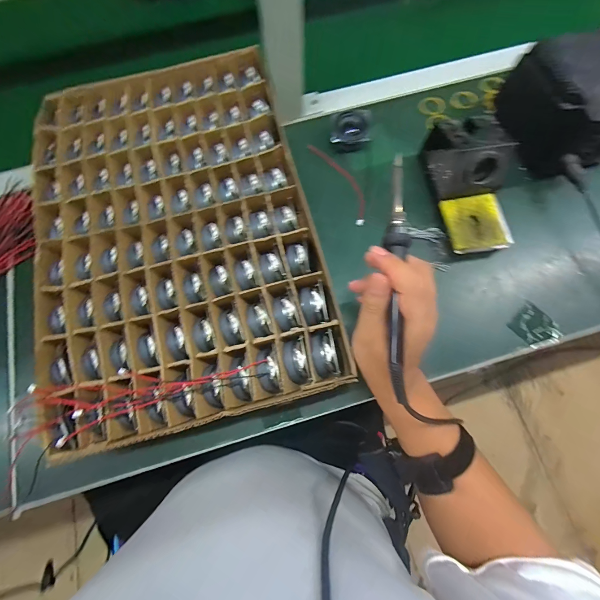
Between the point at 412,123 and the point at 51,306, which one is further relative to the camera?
the point at 412,123

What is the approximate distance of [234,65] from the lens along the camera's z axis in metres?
0.388

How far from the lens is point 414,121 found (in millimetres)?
431

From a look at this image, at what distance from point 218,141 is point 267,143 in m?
0.059

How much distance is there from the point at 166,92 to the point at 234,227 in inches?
8.34

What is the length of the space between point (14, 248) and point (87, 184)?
11.9cm

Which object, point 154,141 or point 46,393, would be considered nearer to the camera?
point 46,393

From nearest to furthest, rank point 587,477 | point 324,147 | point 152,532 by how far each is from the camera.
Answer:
point 152,532
point 324,147
point 587,477

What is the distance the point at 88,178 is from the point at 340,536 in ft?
1.420

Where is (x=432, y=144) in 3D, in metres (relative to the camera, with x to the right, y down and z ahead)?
(0.176, -0.208, 0.399)

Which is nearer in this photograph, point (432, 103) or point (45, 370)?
point (45, 370)

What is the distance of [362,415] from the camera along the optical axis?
455 mm

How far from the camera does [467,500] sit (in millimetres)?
326

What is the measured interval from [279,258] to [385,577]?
27.0 centimetres

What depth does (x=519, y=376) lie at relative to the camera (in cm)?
100.2

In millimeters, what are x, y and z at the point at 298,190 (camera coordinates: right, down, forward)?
(-1, -127, 346)

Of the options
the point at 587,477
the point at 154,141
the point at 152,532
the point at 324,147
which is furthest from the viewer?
the point at 587,477

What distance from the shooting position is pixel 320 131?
0.425 metres

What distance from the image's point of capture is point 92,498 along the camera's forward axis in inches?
17.43

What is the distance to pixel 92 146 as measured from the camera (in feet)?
1.175

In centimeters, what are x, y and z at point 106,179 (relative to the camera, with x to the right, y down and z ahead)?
(-22.7, -14.2, 35.0)

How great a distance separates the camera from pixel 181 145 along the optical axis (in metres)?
0.358

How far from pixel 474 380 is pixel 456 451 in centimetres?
85.4
